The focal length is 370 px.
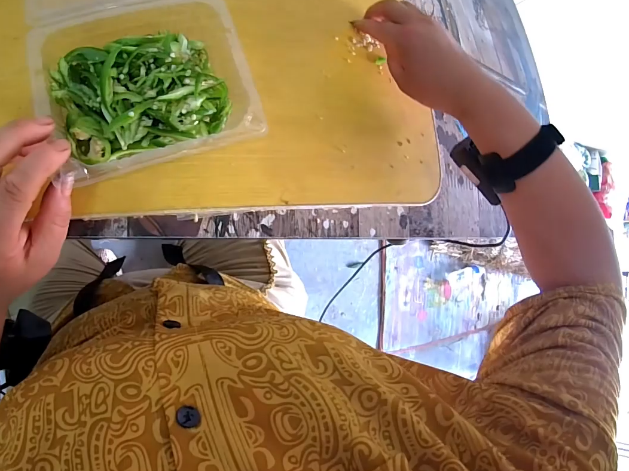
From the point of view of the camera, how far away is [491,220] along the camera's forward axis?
42.9cm

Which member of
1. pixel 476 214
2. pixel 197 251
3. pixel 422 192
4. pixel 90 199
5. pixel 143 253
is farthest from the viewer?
pixel 143 253

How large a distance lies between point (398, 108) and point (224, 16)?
195 mm

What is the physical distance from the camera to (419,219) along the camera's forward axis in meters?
0.361

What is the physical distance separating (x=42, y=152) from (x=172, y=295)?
156mm

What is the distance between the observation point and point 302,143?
0.285 metres

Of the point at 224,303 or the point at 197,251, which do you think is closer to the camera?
the point at 224,303

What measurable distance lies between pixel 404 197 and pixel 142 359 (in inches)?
10.21

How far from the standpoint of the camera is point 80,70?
0.185 meters

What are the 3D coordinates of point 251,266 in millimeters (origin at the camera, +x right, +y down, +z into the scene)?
(-86, 43, 500)

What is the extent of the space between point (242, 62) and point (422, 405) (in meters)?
0.237

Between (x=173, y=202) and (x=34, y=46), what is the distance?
14.3cm

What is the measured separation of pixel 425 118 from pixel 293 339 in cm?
26.9

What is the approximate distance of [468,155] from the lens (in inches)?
12.84

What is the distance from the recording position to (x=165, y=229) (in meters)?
0.242

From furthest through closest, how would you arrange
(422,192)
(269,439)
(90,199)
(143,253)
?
(143,253) → (422,192) → (90,199) → (269,439)

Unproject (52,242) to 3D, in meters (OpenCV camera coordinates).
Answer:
(-0.146, 0.005, 0.168)

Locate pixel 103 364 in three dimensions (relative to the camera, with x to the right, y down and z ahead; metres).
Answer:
(-0.115, 0.075, 0.171)

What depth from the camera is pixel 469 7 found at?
0.467 m

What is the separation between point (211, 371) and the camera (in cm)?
18.8

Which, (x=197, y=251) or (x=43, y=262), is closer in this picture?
(x=43, y=262)

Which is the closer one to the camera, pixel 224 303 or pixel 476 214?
pixel 224 303

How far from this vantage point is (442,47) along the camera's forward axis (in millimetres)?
262
